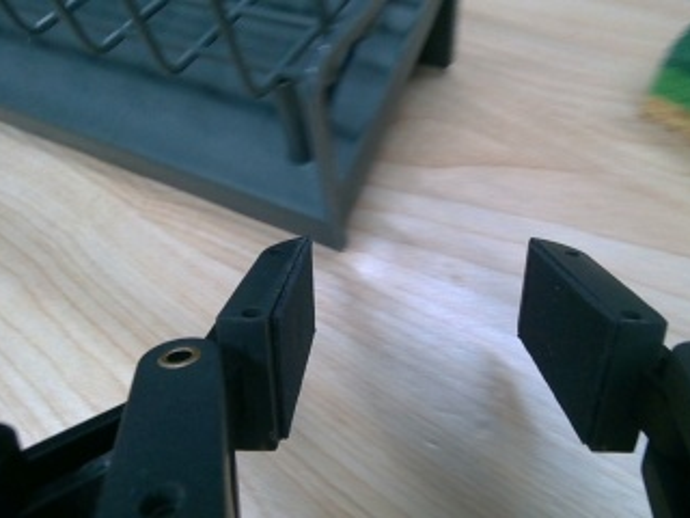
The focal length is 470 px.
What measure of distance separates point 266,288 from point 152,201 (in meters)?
0.102

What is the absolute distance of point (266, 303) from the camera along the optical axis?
75 millimetres

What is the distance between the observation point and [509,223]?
0.464 ft

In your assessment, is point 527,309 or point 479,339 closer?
point 527,309

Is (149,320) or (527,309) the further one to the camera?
(149,320)

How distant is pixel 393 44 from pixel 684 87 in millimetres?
92

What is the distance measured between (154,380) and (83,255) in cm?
11.2

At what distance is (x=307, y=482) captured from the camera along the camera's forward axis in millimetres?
112

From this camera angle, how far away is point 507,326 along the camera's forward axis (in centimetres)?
12.4

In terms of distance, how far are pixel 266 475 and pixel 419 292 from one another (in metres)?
0.062

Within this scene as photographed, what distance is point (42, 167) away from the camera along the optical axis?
181 mm

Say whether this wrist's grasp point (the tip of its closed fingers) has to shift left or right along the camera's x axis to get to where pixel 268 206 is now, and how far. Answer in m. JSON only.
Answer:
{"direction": "left", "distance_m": 0.040}

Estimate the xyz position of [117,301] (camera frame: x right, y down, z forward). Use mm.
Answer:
(-68, 13, 146)

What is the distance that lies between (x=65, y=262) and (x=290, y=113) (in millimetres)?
89

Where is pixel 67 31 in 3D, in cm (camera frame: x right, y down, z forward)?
(-10.3, -8.5, 18.3)

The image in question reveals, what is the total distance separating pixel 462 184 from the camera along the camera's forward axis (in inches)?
5.97

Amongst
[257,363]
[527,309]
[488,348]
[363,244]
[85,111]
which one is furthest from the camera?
[85,111]

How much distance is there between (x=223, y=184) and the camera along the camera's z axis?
0.147 metres

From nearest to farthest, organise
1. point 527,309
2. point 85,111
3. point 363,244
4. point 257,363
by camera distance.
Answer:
1. point 257,363
2. point 527,309
3. point 363,244
4. point 85,111

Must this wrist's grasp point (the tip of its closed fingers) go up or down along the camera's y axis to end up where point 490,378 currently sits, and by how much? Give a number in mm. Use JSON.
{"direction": "down", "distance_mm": 24}

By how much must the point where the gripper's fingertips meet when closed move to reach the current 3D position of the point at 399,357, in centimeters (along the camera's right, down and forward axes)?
(-0.3, 2.0, 1.3)

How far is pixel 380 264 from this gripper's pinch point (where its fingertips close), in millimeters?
30

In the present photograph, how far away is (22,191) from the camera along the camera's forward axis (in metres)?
0.176

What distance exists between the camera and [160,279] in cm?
14.8

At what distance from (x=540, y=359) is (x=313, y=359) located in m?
0.060

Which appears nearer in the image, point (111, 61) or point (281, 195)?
point (281, 195)

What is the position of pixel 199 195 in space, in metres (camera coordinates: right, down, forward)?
(-0.048, -0.021, 0.160)
